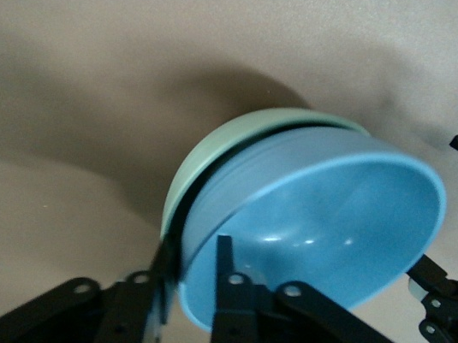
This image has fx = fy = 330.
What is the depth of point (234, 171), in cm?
13.7
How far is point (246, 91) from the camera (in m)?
0.197
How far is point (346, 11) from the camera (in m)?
0.181
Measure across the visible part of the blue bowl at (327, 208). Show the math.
Physical size ≈ 12.3 cm
Opposite edges: (181, 240), (444, 200)
Size in the image = √((444 - 181)² + (240 - 200)²) = 266 px
